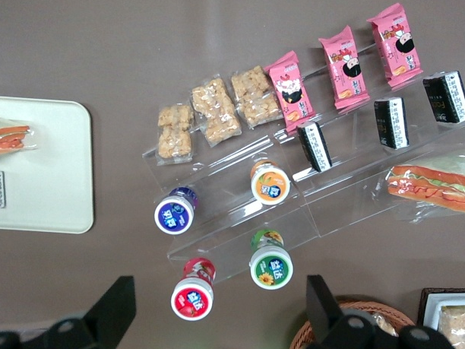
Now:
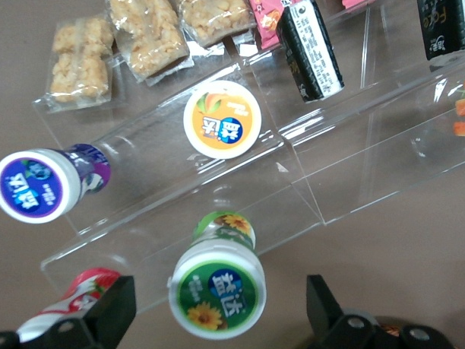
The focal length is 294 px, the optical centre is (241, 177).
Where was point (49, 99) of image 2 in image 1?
[157, 157]
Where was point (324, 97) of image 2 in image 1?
[321, 171]
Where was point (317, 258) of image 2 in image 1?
[315, 255]
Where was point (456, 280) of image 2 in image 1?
[407, 272]
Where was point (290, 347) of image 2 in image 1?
[296, 313]
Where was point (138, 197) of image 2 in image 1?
[201, 213]
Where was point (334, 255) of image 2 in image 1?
[327, 253]
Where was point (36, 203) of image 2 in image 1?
[175, 224]
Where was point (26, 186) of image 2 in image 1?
[171, 216]
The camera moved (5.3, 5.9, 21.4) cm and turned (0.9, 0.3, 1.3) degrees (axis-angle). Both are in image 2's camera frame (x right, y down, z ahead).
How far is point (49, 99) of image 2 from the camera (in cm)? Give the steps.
Same point in image 1: (157, 157)
Lens distortion: small
Without the rotation = (157, 157) rotated by (-0.9, -0.3, -1.3) degrees = (155, 164)
Parallax in x = 155 - 49 = 106 px
Pixels from centre = 155 - 241 = -86 px
Depth = (focal length * move right - pixels from centre * move ahead) / parallax = (294 * 5.3 - (-86) * 21.4) / 106 = (1558.2 - (-1840.4)) / 106 = 3398.6 / 106 = 32.1 cm
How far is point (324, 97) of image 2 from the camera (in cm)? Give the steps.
Same point in image 1: (321, 171)
Lens distortion: small
Without the rotation = (321, 171) rotated by (-0.9, -0.3, -1.3) degrees = (319, 174)
Parallax in y = 174 - 97 = 77 px
Pixels from centre = 174 - 177 = -3 px
Depth = (focal length * move down - pixels from centre * move ahead) / parallax = (294 * 5.9 - (-3) * 21.4) / 77 = (1734.6 - (-64.2)) / 77 = 1798.8 / 77 = 23.4 cm
